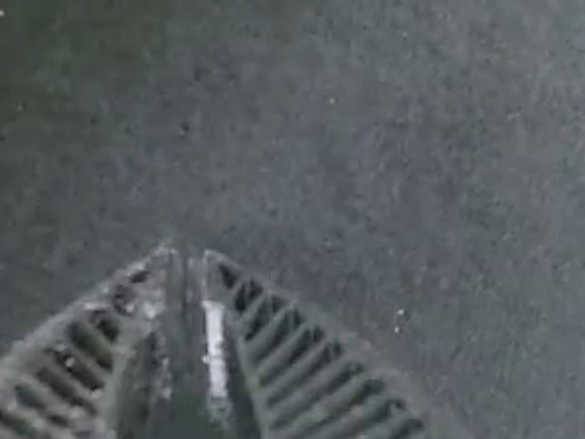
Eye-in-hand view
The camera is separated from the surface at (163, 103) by 15.1 cm.
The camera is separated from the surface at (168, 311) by 13.5 cm.
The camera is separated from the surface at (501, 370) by 17.4 cm.
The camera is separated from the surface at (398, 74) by 17.2 cm.
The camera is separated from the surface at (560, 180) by 18.5 cm.
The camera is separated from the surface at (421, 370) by 16.7 cm.
